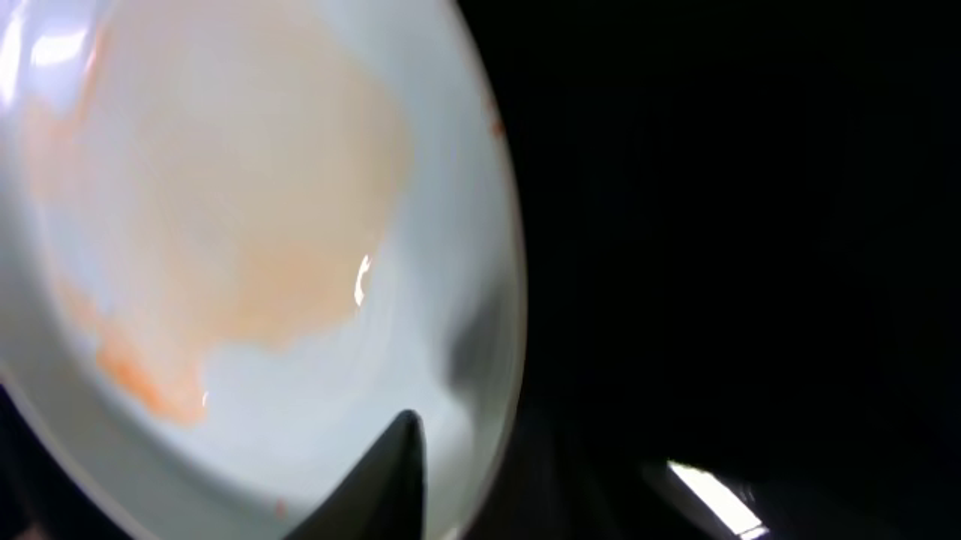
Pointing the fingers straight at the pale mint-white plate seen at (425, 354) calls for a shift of 12 mm to the left and 6 mm up.
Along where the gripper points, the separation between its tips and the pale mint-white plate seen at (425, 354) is 22 mm.
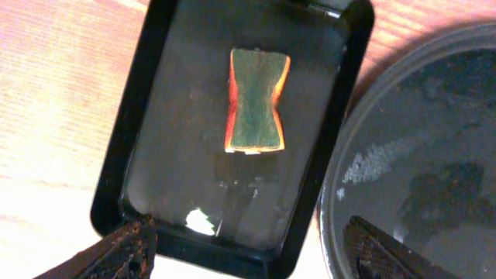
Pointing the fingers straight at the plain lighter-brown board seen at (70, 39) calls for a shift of 182 mm to the left and 53 mm up.
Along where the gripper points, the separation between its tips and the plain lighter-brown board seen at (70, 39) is 200 mm.
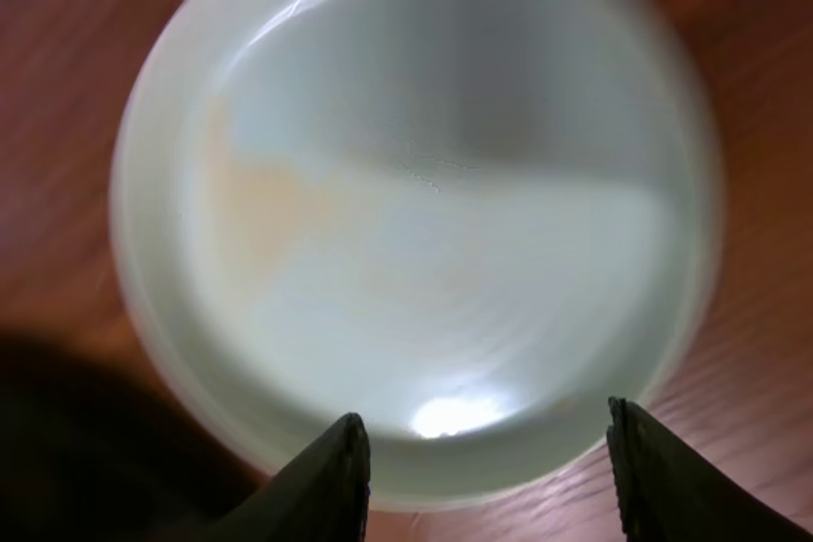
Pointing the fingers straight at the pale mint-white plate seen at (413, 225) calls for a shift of 23 mm to the left and 13 mm up.
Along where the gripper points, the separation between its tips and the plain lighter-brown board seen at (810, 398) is 64 mm.
